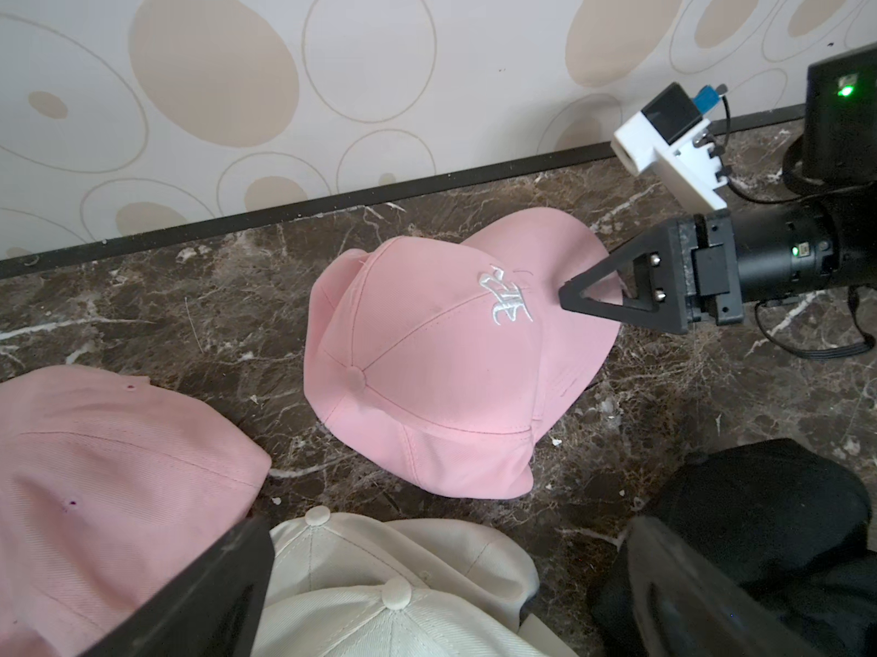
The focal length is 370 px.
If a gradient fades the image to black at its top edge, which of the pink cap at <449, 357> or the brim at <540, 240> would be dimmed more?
the brim
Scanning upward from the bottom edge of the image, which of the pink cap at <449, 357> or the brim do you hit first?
the pink cap
